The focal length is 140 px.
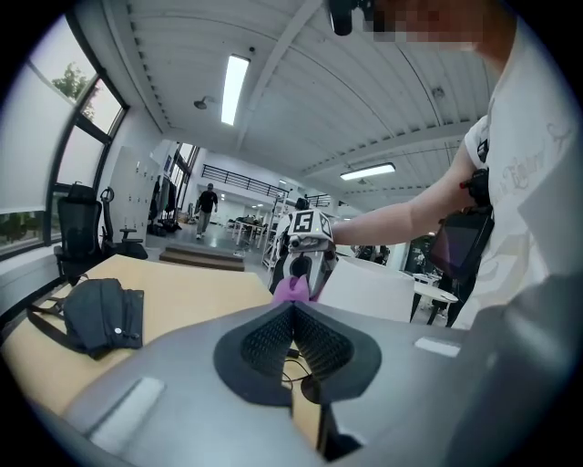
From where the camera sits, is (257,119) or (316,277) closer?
(316,277)

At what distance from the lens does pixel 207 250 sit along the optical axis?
2.90 m

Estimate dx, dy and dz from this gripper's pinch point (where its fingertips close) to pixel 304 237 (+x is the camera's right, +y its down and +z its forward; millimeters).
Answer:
(24, -43, 206)

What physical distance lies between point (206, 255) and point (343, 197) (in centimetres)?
436.8

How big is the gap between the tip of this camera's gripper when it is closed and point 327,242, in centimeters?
20.6

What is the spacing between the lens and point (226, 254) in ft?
9.89

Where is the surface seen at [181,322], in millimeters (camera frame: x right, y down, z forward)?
(-377, 309, 351)

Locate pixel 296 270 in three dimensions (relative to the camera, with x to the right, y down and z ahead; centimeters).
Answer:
(1.3, 8.7, 31.4)

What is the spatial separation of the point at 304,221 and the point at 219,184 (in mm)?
5517

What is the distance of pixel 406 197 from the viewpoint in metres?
3.04

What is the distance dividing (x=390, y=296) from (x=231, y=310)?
1.915 ft

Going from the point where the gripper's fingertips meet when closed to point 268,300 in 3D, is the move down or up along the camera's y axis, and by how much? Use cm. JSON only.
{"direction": "down", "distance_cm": 30.1}

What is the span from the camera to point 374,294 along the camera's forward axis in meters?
0.17

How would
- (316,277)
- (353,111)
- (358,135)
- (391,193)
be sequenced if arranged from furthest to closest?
(391,193), (358,135), (353,111), (316,277)

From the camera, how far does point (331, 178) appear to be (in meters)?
3.79

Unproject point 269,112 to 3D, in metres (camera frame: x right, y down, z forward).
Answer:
(-0.351, -1.940, 1.786)

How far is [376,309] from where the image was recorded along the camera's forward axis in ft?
0.52

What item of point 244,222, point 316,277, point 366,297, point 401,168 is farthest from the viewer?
point 244,222

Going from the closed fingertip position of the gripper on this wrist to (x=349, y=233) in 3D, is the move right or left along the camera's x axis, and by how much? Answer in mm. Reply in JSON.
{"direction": "right", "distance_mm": 151}

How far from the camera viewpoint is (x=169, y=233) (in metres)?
3.18

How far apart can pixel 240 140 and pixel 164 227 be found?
10.235ft

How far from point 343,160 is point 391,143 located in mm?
1017

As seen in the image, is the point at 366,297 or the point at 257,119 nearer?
the point at 366,297

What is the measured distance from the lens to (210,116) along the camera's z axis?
190.9 centimetres

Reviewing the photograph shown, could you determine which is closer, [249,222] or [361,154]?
[361,154]

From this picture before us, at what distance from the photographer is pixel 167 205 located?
112.42 inches

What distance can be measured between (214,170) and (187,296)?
18.233 ft
